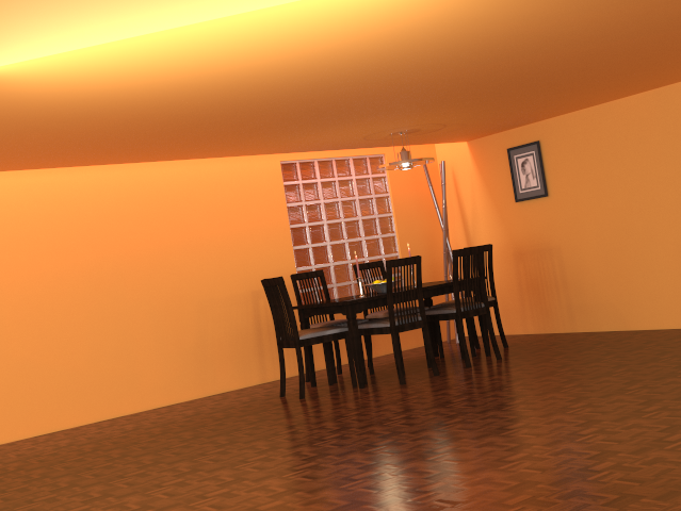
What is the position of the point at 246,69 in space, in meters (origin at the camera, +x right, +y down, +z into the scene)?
(-0.40, -0.80, 4.07)

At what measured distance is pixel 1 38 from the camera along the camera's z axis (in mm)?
3081

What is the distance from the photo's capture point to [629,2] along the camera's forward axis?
3836 millimetres

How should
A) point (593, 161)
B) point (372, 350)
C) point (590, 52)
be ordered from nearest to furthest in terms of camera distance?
point (590, 52), point (593, 161), point (372, 350)

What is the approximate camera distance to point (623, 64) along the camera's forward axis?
5356 mm

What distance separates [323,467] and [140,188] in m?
3.55

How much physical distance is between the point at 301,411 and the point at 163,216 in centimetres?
214

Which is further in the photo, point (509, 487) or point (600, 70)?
point (600, 70)

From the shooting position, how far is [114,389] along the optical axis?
6.69 meters

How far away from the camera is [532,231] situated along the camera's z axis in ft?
25.4

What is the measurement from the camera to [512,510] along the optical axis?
2.91 m

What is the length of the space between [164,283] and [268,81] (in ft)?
9.66

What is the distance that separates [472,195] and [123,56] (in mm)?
5121

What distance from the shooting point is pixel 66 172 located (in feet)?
21.8

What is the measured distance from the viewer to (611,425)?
3.89 metres

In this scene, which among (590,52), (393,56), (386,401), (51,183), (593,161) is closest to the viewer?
(393,56)

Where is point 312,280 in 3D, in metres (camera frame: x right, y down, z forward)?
(-0.22, 0.20, 7.72)

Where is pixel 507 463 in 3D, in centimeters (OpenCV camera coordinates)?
(62, 77, 352)

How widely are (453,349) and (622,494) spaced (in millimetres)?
4743

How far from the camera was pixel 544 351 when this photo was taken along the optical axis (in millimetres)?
6596

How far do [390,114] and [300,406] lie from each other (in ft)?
6.26

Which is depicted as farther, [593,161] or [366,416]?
[593,161]

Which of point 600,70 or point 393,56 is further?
point 600,70
